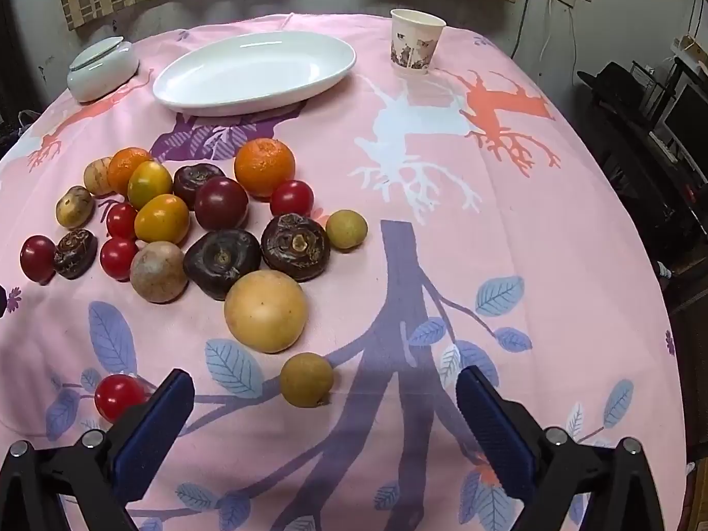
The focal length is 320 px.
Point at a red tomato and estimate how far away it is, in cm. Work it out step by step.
Pixel: (294, 196)
Opposite edges: (271, 197), (313, 198)
Size in the image = √((313 - 271)² + (198 - 197)²) = 42 px
Actual size ≈ 2.9 cm
Distance = focal length × actual size / size in the image = 320 × 2.9 / 42 = 22.1 cm
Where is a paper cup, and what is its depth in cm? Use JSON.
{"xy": [414, 31], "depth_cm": 28.5}
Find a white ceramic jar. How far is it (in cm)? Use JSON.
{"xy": [109, 61], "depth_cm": 32.3}
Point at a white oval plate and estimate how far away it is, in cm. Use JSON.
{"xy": [260, 71], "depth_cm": 34.4}
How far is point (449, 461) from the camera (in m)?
0.145
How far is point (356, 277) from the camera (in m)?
0.202
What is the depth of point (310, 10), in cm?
76.2
